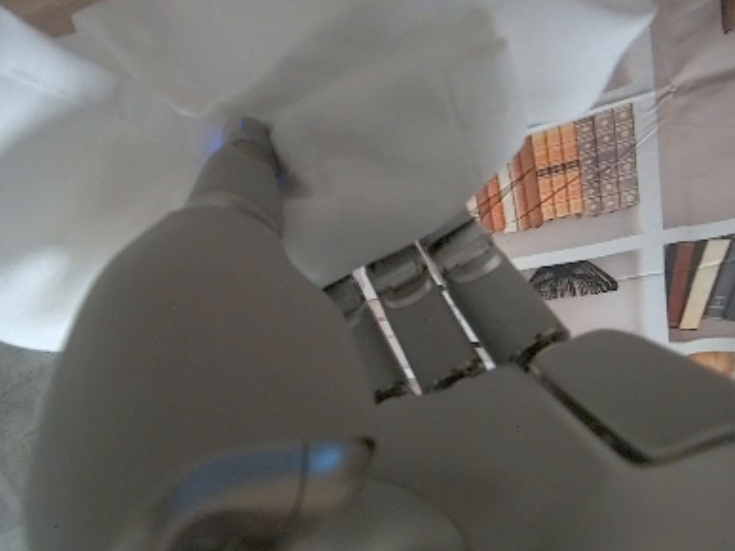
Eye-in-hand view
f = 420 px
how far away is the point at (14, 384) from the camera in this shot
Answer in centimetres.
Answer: Close to 78.4 centimetres.
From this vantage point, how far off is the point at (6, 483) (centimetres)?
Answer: About 74.4 centimetres from the camera.
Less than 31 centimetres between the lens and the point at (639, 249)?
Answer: No
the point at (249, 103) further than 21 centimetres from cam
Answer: No
